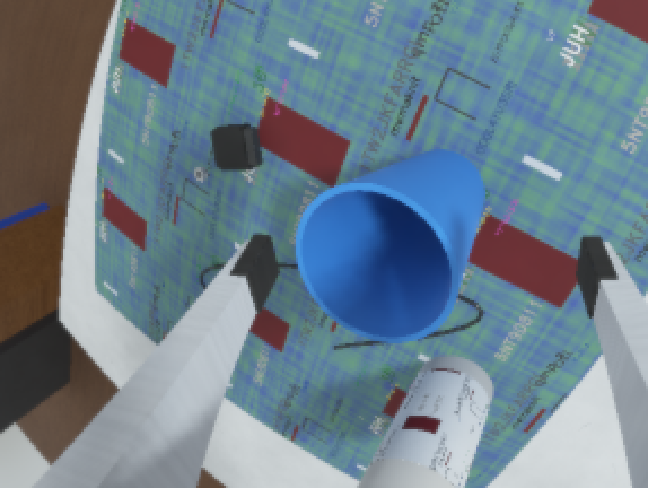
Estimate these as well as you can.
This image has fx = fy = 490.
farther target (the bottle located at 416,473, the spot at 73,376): The spot at 73,376
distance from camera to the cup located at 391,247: 26 cm
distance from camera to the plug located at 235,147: 33 cm
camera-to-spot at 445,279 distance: 22 cm
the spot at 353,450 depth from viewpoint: 42 cm
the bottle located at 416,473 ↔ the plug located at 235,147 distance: 23 cm
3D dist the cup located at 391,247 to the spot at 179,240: 22 cm
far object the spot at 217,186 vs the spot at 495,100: The spot at 217,186
